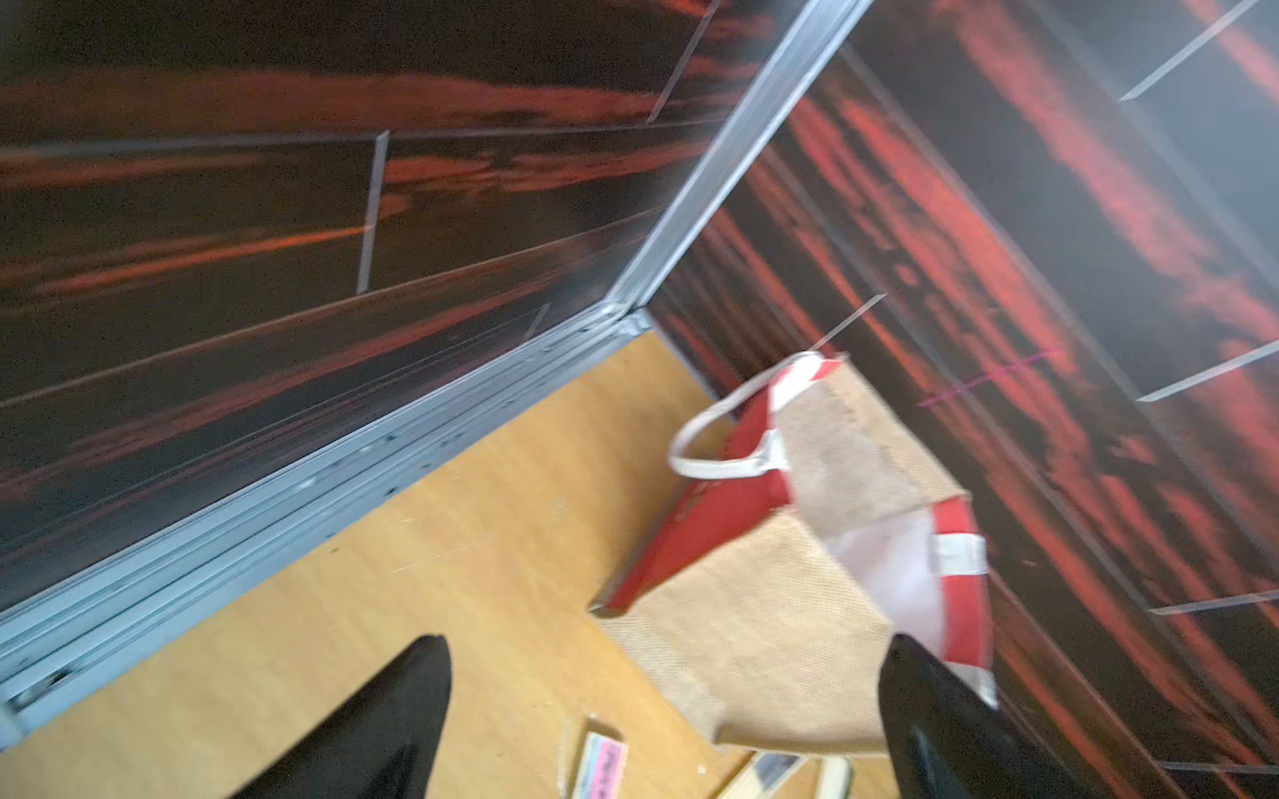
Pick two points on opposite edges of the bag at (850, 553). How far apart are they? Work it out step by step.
Physical span ≈ 33.0 cm
Edge pixels: (678, 709), (944, 469)
Apparent span = √((944 - 678)² + (709 - 469)²) = 358 px
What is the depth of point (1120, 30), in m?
0.335
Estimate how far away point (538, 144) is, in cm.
29.0
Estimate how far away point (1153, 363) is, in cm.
40.3
